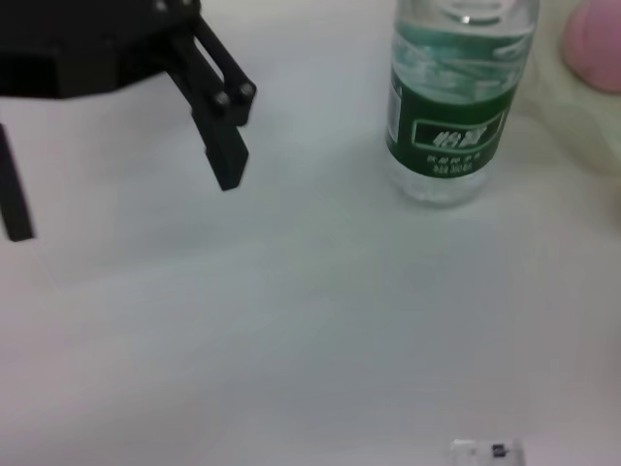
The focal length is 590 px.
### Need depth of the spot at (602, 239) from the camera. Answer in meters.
0.309 metres

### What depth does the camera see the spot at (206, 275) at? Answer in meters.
0.308 metres

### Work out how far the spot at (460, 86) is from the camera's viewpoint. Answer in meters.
0.253 metres

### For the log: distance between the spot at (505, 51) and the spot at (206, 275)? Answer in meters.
0.178 metres

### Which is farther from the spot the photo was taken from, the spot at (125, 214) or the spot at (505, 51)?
The spot at (125, 214)

